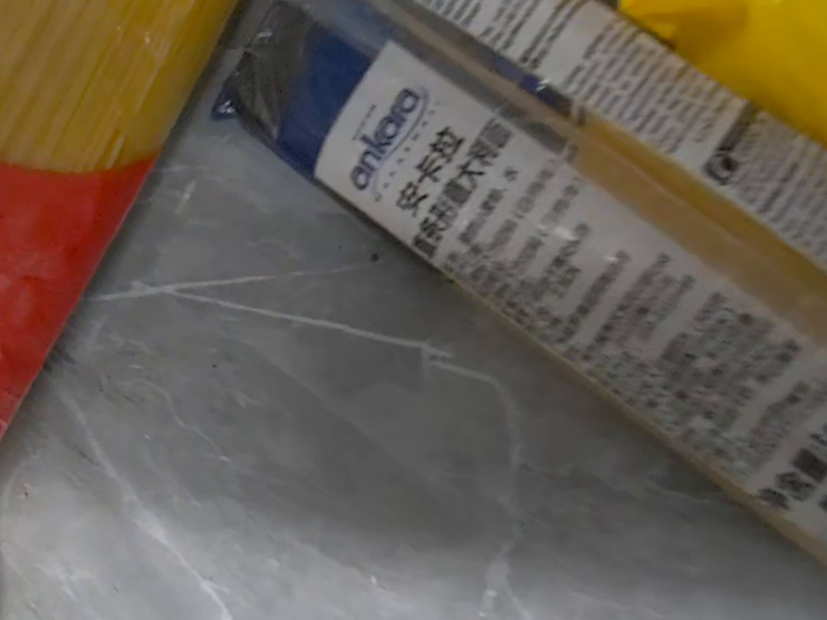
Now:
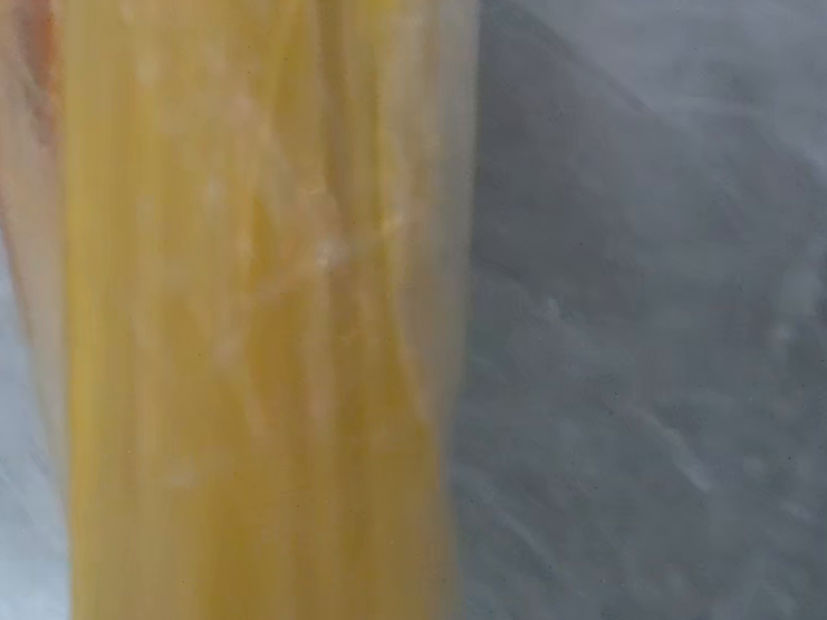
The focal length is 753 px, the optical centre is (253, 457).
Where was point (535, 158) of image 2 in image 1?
[359, 503]
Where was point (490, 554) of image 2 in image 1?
out of view
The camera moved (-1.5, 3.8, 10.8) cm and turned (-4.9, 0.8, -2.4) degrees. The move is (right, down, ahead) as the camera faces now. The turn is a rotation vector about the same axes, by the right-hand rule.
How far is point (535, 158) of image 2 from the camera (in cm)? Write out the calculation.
Match in image 1: (359, 503)
Lens distortion: small, but non-square pixels can throw off triangulation
Estimated depth ≈ 11.7 cm
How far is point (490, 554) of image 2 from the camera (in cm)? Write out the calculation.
Match in image 1: out of view, so can't triangulate
Estimated depth ≈ 11.6 cm
